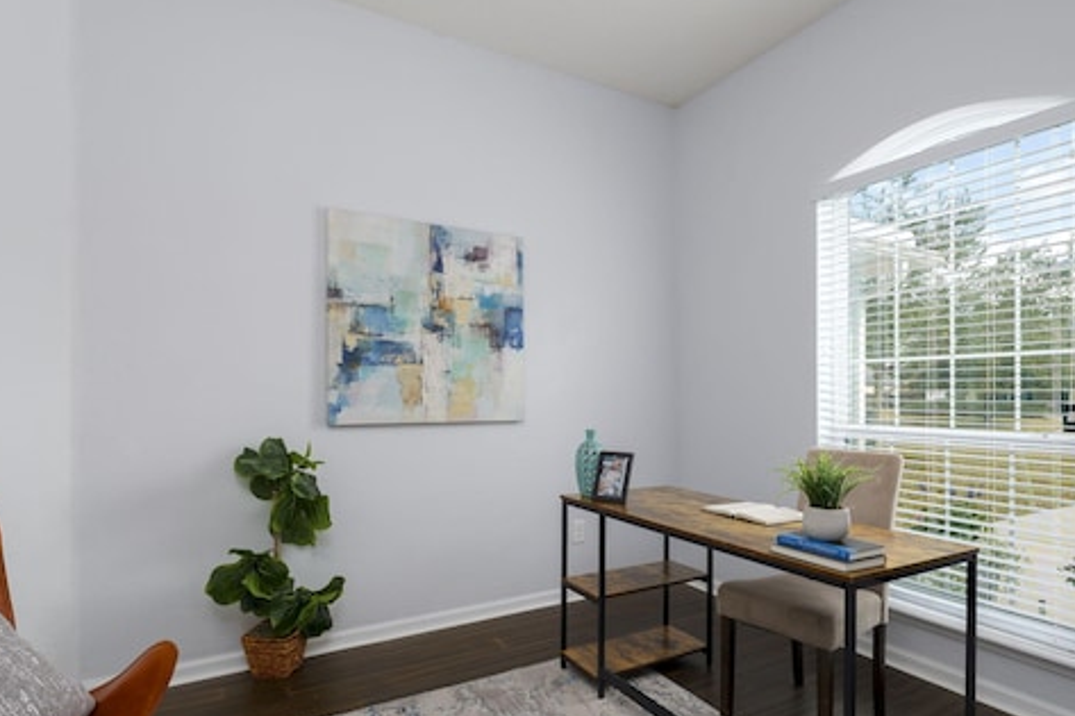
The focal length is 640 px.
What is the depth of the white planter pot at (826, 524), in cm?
176.2
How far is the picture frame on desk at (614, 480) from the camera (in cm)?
254.3
